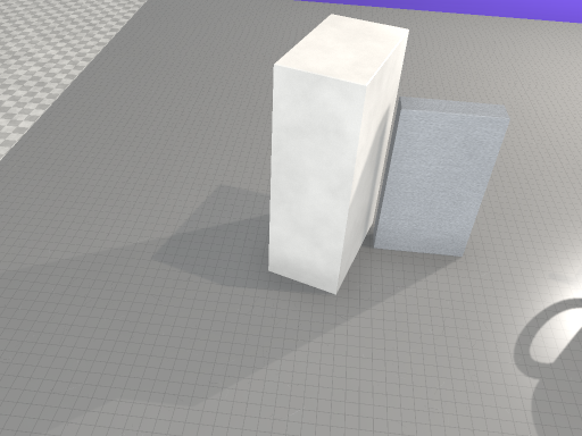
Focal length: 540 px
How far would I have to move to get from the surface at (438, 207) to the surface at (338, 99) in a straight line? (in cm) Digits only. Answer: 19.8
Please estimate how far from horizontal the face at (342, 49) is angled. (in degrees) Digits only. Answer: 0
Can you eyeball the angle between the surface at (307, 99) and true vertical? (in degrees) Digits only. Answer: 0
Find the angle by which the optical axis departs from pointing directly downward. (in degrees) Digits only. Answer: 50
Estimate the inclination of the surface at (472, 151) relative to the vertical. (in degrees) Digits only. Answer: 0
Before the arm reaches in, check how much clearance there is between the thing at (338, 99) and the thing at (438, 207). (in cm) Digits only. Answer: 0.6
